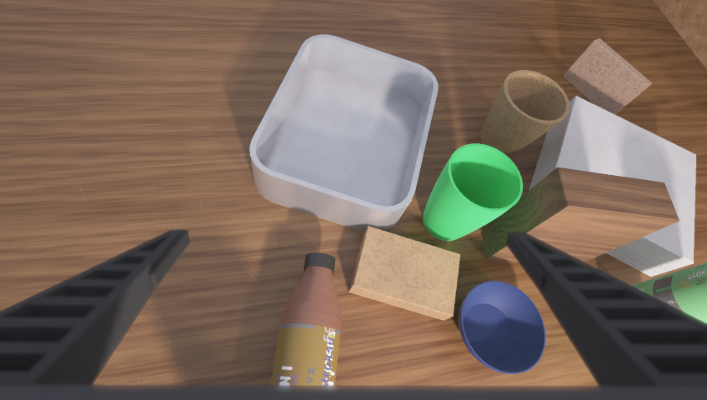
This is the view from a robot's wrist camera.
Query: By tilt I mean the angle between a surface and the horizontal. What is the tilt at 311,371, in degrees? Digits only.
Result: 9
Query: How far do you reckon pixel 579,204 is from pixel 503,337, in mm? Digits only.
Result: 164
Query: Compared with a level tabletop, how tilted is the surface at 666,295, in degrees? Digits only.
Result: 90
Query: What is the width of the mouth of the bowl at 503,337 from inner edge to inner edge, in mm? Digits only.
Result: 84
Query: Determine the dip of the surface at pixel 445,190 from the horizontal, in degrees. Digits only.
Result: 87
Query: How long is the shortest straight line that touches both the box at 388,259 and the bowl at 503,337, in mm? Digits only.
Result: 6
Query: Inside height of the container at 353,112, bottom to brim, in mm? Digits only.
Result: 54
